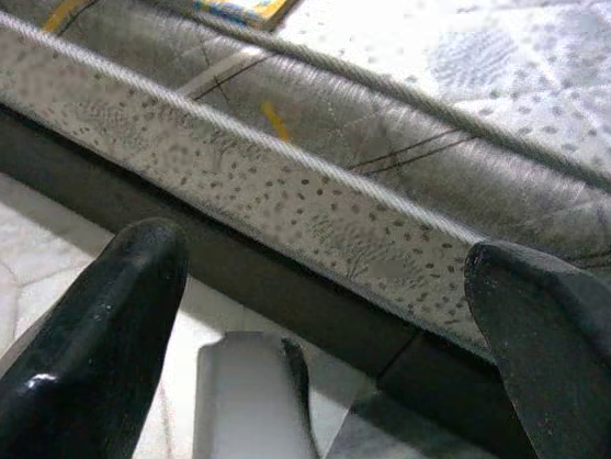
Question: If you stretched a string from the spot at (x=539, y=347) straight to the spot at (x=255, y=169), how long would it be, in centimetres? Roughly is fine.
Answer: approximately 31 cm

Question: Which of these is closer to the viewer: the spot at (x=136, y=190) or the spot at (x=603, y=198)?
Answer: the spot at (x=603, y=198)

Question: Checking: how far is the spot at (x=603, y=198) from the spot at (x=145, y=56), in centimetres? Roughly is fine.
Answer: approximately 34 cm

Question: Camera-to-spot at (x=145, y=56) range, in centimetres? Roughly is fine.
Answer: approximately 35 cm

Question: From the spot at (x=136, y=190), how far is the spot at (x=377, y=186), in centimetres? Roughly is fine.
Answer: approximately 30 cm

Question: which one is more distant the spot at (x=539, y=347) or the spot at (x=415, y=174)
Answer: the spot at (x=415, y=174)

Question: Depth of the spot at (x=255, y=169) from the viewer, in centimetres? Roughly is fine.
Answer: approximately 36 cm

